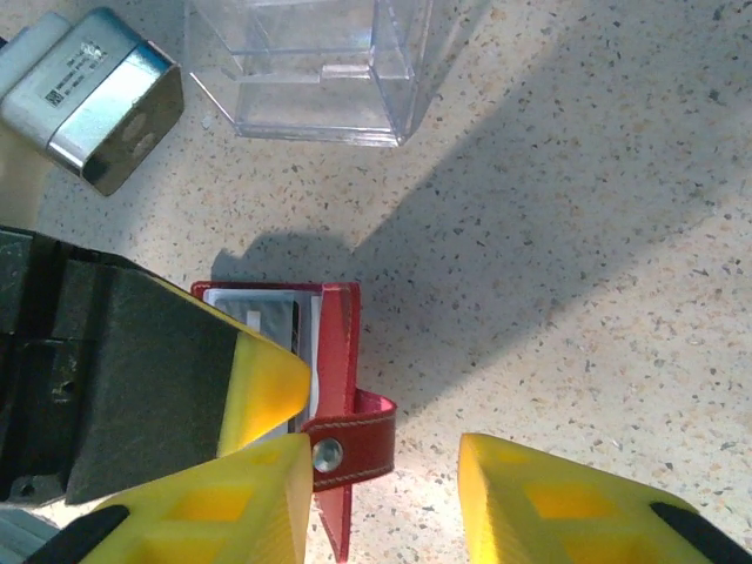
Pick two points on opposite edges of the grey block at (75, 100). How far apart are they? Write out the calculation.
Actual span ≈ 4.0 cm
Endpoints: (37, 149), (132, 29)
Span in pixels = √((132 - 37)² + (149 - 29)²) = 153 px
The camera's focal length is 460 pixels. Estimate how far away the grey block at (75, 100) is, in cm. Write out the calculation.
Distance from the camera = focal length × actual span / span in pixels = 460 × 4.0 / 153 = 12.0 cm
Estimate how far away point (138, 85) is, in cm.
12.1
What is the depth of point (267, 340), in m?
0.14
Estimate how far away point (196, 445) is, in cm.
12.2
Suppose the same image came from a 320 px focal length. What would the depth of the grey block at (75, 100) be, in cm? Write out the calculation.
Distance from the camera = focal length × actual span / span in pixels = 320 × 4.0 / 153 = 8.4 cm
